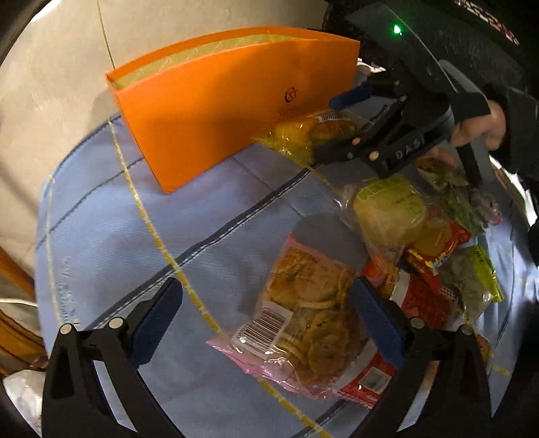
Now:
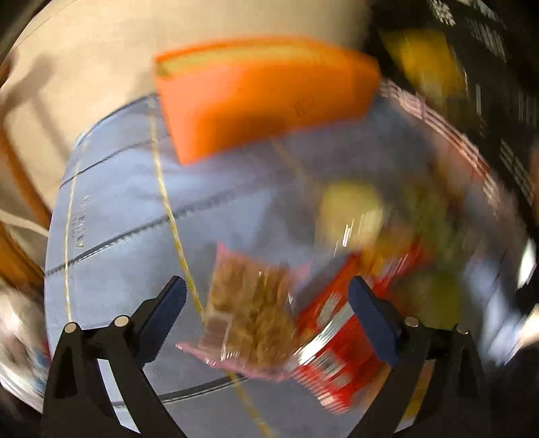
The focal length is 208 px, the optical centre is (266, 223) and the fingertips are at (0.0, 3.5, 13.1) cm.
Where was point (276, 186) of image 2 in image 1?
[296, 196]
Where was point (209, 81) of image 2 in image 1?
[173, 84]
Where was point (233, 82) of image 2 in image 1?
[200, 81]
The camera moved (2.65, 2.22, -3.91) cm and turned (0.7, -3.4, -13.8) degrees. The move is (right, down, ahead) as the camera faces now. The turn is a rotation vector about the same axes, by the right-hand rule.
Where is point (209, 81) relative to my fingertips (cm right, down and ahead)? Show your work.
In image 1: (173, 84)
Lens distortion: too large to triangulate
Estimated depth ≈ 16.7 cm
Right of the camera ≈ -5.7 cm
Down from the camera ≈ -14.3 cm
Offset = (right, down, depth) − fingertips = (-5.7, -14.3, 16.7) − (0.0, 3.5, 13.1) = (-5.7, -17.8, 3.6) cm
Between the fingers? no
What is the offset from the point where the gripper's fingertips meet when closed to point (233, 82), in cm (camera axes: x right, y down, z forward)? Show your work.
In image 1: (200, 81)
Lens distortion: too large to triangulate
Estimated depth ≈ 18.0 cm
Right of the camera ≈ -3.5 cm
Down from the camera ≈ -14.9 cm
Offset = (right, down, depth) − fingertips = (-3.5, -14.9, 18.0) − (0.0, 3.5, 13.1) = (-3.5, -18.4, 4.9) cm
Between the fingers? no
